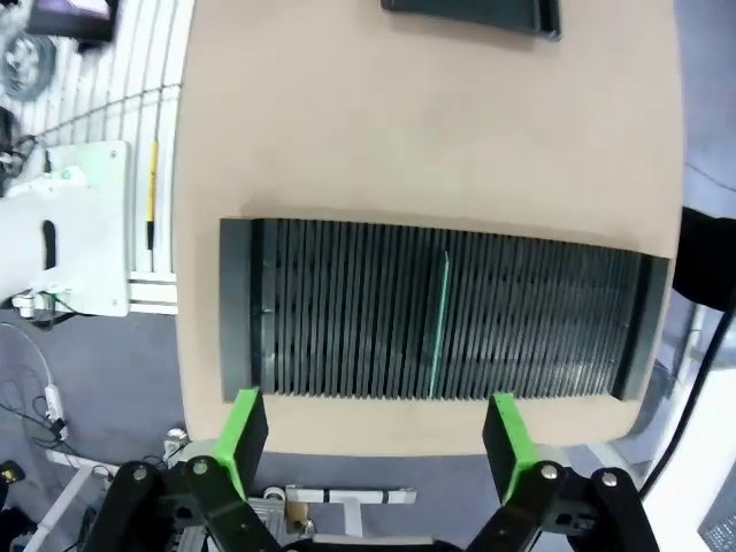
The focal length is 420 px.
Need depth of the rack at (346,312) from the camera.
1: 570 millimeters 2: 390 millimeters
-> 2
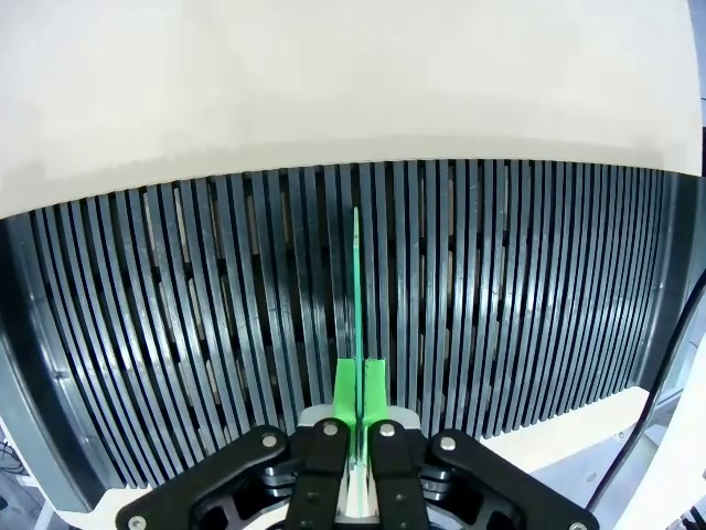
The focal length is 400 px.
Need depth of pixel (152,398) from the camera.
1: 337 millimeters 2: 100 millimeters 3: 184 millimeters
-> 3
